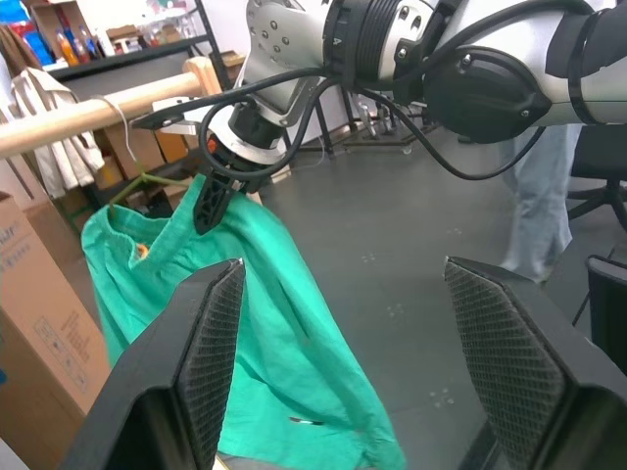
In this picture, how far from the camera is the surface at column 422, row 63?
~23.7 centimetres.
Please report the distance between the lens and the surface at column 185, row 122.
~31.4 centimetres.
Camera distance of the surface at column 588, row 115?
~21.2 centimetres.
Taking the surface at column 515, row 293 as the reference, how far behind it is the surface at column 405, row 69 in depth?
~16.6 centimetres.
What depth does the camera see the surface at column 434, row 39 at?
~23.1 centimetres.
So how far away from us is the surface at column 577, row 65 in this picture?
~20.1 centimetres.
